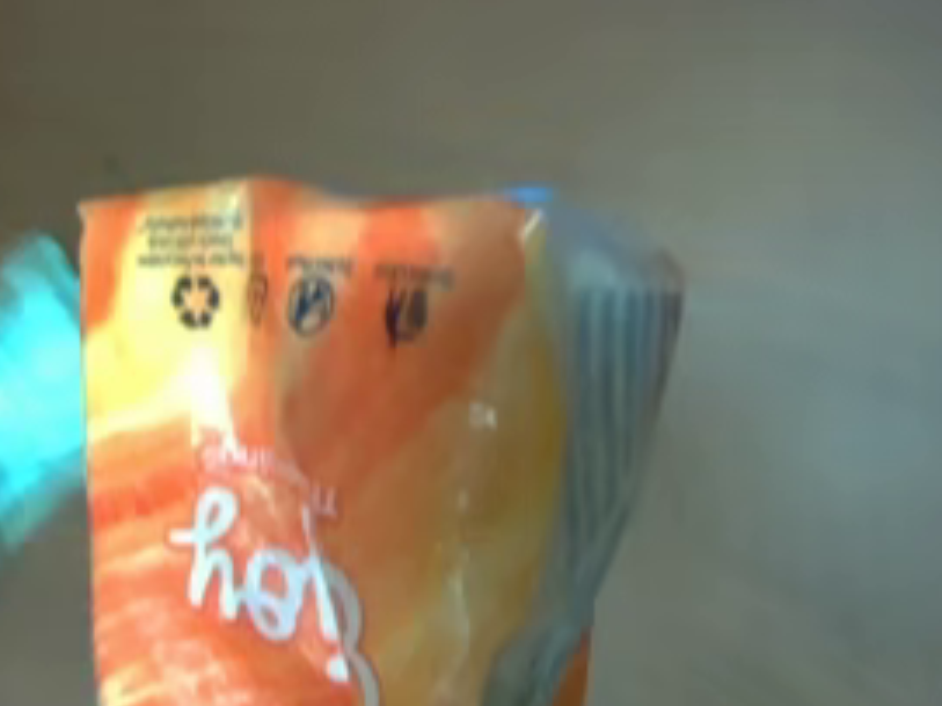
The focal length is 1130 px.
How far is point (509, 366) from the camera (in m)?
0.083
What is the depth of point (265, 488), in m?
0.088
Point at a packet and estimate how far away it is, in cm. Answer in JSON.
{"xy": [380, 366], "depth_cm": 8.4}
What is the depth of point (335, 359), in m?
0.086
